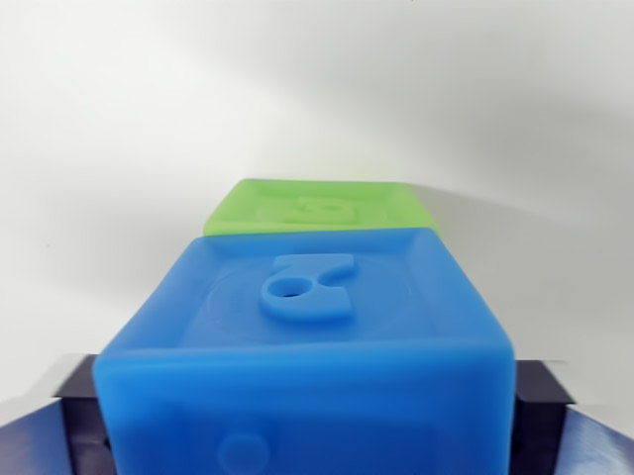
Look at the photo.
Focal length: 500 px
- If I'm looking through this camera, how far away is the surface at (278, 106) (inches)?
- The surface at (278, 106) has a depth from the camera of 6.2 in.
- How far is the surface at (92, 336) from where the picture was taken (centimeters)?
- The distance from the camera to the surface at (92, 336) is 18.1 cm.
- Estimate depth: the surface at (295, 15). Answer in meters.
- In camera coordinates, the surface at (295, 15) has a depth of 0.150 m.
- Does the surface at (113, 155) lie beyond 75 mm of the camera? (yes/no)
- yes
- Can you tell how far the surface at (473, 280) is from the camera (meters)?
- The z-distance from the camera to the surface at (473, 280) is 0.173 m.
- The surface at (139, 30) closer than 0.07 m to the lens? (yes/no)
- no
